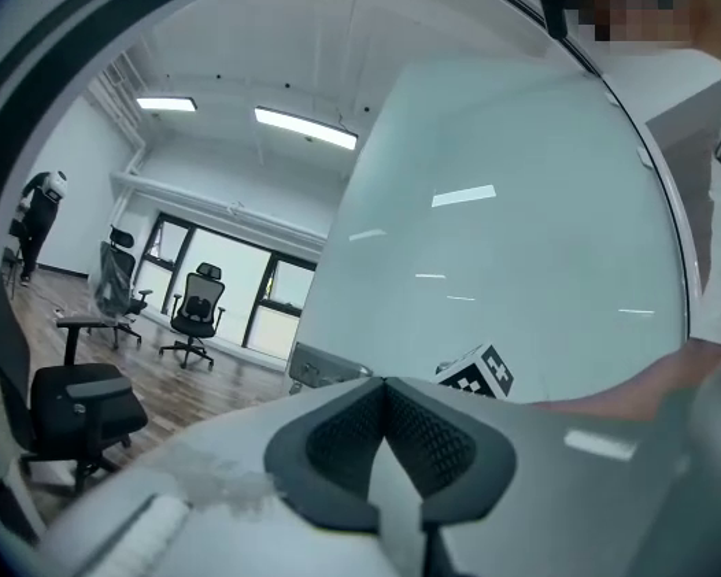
1. Find the distance between pixel 304,199 and the camera.
2.94 metres
2. Find the distance between pixel 202,383 and the camera.
1.67 metres
3. Find the distance between pixel 311,107 and the camera.
1.88 metres
4. Find the distance between pixel 184,240 and the camera.
2.83 metres
5. Find the distance between pixel 196,289 and the camera.
2.18 metres
6. Find the distance between pixel 200,304 and the camera.
2.20 metres
7. How far from the camera would you say pixel 289,258 is?
3.17 metres
8. What's the length of the vector from pixel 304,199 to pixel 311,107?
1.32 metres
